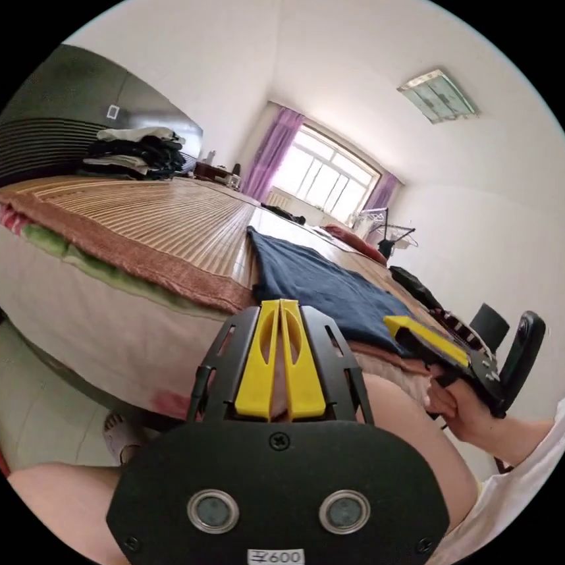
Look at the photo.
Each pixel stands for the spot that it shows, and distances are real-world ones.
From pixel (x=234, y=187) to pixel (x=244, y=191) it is 5.2 feet.
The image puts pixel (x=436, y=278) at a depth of 9.5 feet.
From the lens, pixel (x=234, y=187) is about 9.3 feet away.
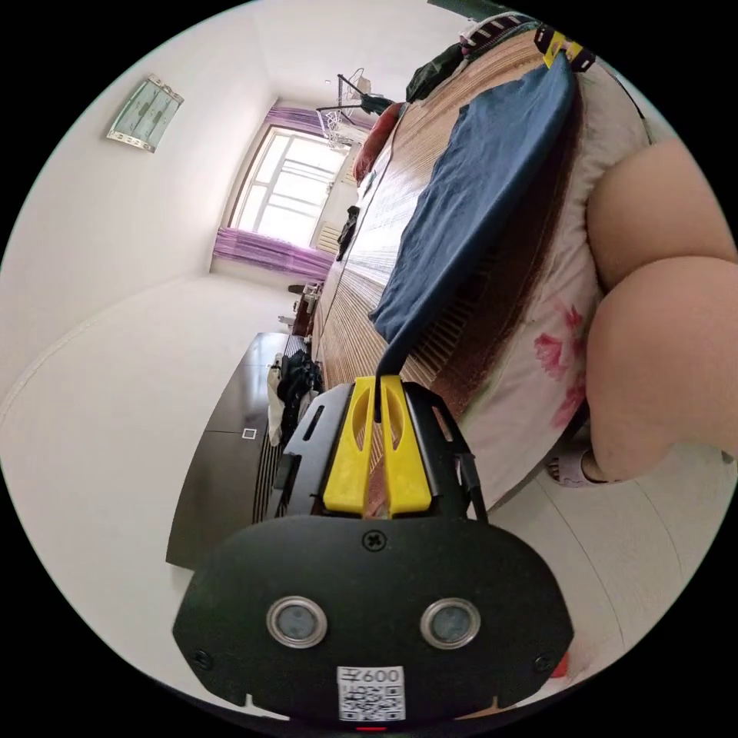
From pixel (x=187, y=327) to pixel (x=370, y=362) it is 9.5 feet.
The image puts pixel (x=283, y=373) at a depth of 3.9 feet.
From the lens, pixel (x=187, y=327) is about 7.2 feet away.
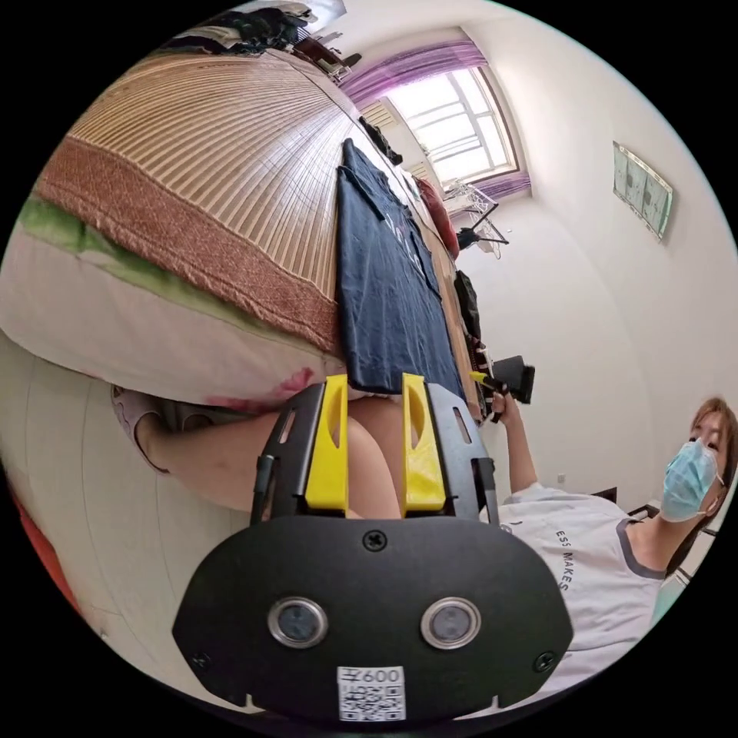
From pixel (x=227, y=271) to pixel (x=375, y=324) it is 0.9 feet.
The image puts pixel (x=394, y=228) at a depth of 2.3 feet.
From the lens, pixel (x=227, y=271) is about 0.6 feet away.
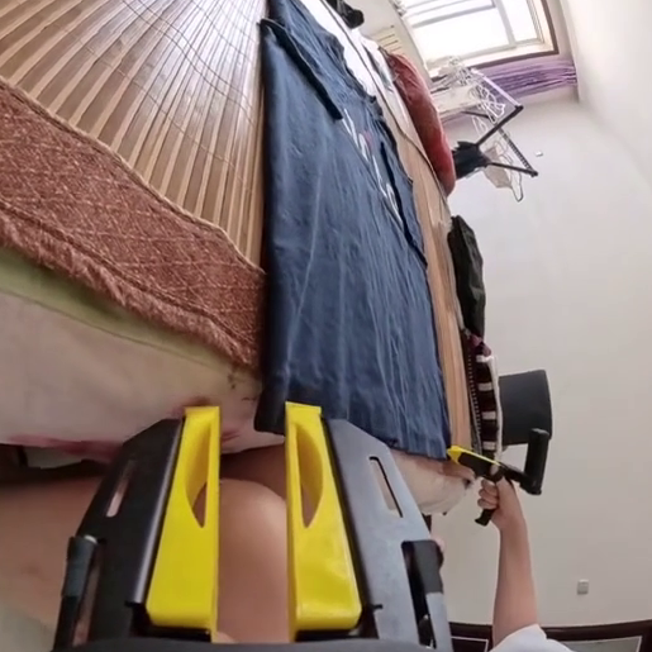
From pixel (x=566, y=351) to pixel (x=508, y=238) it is 4.4 feet.
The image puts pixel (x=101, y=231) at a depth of 0.6 feet.
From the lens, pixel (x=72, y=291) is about 0.5 feet away.
